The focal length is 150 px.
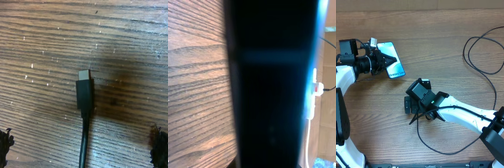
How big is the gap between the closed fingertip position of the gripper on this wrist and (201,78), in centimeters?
11.3

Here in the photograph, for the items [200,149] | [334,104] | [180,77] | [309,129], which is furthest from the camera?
[334,104]

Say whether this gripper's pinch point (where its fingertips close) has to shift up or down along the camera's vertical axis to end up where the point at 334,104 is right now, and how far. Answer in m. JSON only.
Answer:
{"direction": "down", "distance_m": 0.090}

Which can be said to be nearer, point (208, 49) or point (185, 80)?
point (185, 80)

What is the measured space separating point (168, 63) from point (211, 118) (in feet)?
0.265

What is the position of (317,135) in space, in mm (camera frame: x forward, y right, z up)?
(861, 386, -306)

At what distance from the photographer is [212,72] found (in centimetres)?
19.0

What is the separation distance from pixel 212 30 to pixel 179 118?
10.6cm

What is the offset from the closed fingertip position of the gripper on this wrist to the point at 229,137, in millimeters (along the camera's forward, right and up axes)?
(127, -41, -44)

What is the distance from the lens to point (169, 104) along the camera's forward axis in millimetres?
151

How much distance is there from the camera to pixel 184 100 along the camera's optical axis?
16.3 centimetres

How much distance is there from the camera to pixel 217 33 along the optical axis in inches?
7.56

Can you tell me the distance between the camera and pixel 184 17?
0.512 ft

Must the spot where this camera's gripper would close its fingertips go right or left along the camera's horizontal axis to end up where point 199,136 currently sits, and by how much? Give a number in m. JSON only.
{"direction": "left", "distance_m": 0.069}

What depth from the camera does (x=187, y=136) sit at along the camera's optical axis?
16.8 cm

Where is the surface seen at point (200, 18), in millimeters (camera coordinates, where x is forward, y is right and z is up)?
(171, -56, 72)

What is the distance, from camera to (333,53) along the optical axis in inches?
34.61

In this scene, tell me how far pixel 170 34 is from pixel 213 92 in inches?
3.05

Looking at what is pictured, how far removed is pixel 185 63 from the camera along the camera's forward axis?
0.528ft

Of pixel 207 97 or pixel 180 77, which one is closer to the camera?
pixel 180 77

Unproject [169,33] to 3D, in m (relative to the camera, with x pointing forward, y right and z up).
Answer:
(0.146, -0.075, 0.046)

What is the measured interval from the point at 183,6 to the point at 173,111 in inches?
4.02

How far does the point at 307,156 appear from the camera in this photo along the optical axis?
67.2cm

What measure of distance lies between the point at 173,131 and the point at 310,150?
2.368 feet

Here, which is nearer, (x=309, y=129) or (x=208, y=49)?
(x=208, y=49)

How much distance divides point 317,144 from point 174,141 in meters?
0.940

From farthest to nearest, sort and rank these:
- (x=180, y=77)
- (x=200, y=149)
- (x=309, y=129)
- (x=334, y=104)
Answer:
(x=334, y=104) → (x=309, y=129) → (x=200, y=149) → (x=180, y=77)
